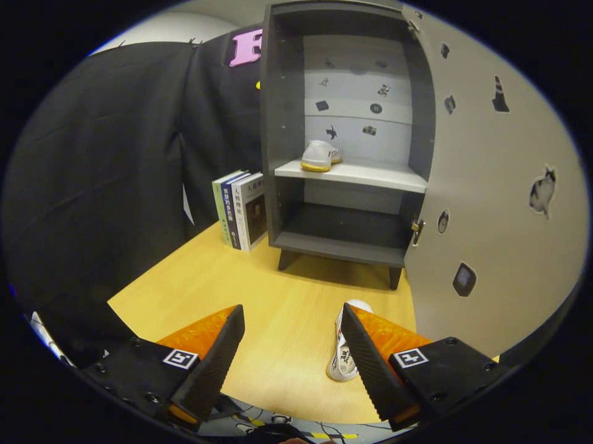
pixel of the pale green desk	no pale green desk in this image
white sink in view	no
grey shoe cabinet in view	yes
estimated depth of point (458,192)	22 cm
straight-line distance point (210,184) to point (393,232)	89 cm
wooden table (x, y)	(278,308)
